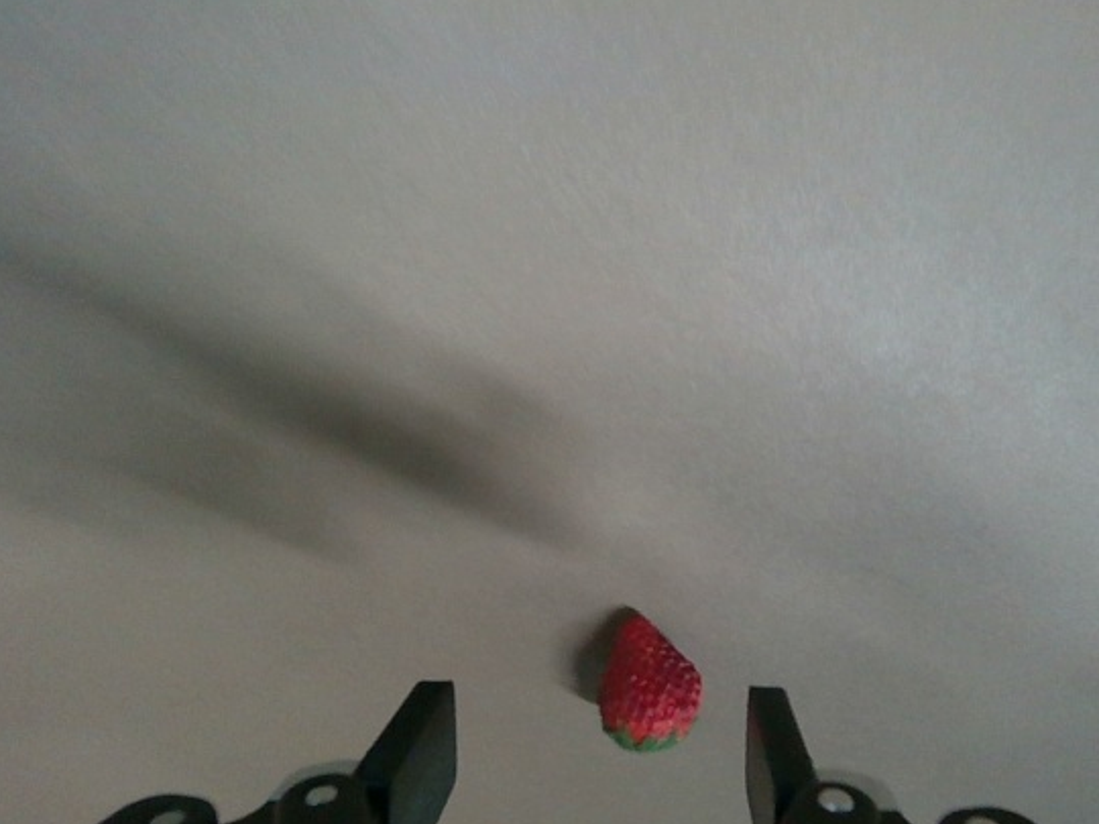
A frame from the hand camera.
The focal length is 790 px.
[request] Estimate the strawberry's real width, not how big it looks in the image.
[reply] 30 millimetres
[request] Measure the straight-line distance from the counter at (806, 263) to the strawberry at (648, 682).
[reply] 122 millimetres
